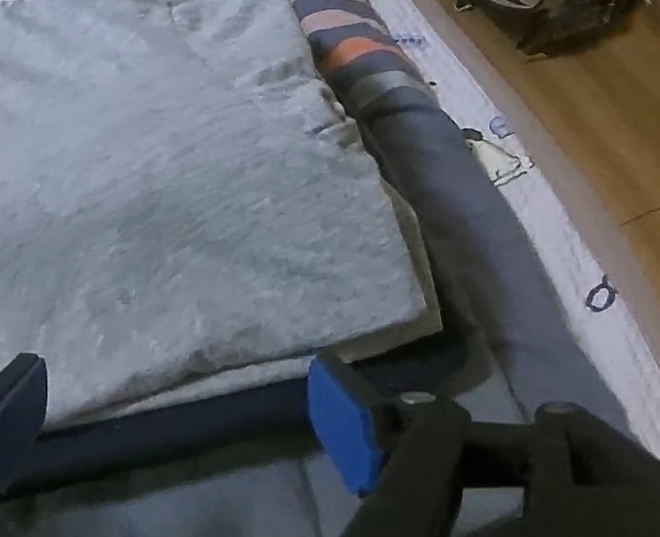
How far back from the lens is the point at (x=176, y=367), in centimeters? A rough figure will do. 28 centimeters.
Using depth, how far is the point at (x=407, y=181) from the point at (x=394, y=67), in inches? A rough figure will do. 4 inches.
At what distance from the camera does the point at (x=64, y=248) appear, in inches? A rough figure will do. 11 inches.
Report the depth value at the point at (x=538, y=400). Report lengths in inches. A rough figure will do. 13 inches.
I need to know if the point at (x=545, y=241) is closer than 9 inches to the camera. No.
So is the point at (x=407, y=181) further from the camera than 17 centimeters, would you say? Yes.
